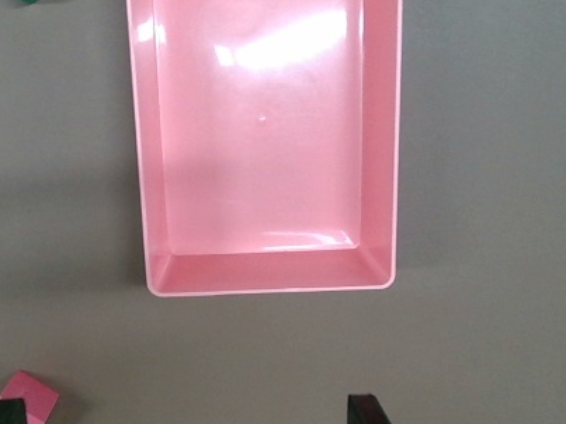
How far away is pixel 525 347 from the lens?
2.250ft

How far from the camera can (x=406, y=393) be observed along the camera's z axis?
2.255 ft

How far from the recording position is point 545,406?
708 millimetres

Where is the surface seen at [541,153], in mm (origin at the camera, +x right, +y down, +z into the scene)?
(283, -65, 629)

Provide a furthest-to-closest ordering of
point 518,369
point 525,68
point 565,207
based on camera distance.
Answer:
point 518,369 → point 565,207 → point 525,68

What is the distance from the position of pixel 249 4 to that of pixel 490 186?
33.2 cm

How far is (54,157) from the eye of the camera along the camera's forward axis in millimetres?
579

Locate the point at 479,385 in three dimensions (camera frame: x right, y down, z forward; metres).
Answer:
(0.238, 0.212, 0.693)

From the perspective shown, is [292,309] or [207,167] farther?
[292,309]

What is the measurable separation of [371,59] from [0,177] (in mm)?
422

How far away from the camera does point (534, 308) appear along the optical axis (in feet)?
2.21

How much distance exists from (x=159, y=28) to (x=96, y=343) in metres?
0.37

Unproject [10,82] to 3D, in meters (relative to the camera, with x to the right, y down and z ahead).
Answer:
(-0.294, -0.141, 0.556)

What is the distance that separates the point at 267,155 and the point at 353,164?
0.10 m

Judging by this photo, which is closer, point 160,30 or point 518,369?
point 160,30

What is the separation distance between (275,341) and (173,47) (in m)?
0.36

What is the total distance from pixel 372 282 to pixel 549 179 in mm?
248

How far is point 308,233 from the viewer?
0.63 metres

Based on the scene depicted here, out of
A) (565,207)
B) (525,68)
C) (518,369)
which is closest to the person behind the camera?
(525,68)

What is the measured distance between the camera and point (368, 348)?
0.67 metres

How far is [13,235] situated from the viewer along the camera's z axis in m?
0.59

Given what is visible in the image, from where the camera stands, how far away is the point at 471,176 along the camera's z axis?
2.061 ft

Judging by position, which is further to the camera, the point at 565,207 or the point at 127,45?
the point at 565,207
